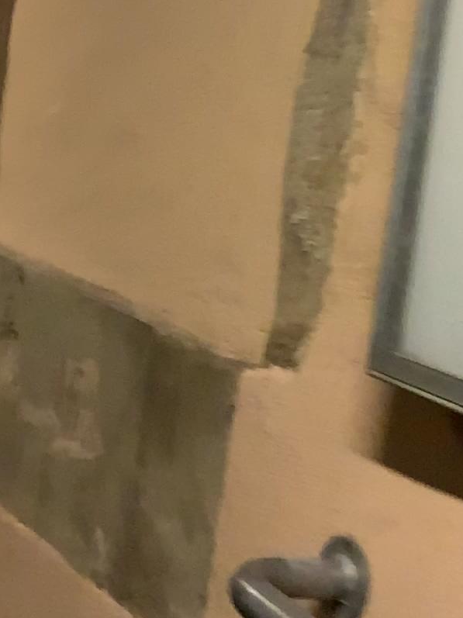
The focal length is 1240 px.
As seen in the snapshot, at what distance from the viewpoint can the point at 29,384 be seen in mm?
2260

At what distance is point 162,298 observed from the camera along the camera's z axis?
1961 mm

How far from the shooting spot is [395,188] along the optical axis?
1343mm

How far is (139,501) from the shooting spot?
1.90m

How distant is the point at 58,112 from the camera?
7.78 feet

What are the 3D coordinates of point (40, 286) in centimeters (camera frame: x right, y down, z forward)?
(-34, -4, 224)

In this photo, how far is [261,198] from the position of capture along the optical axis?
67.0 inches

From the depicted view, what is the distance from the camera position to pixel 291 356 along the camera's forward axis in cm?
157

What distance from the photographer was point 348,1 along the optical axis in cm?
151

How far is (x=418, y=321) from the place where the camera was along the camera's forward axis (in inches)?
49.8
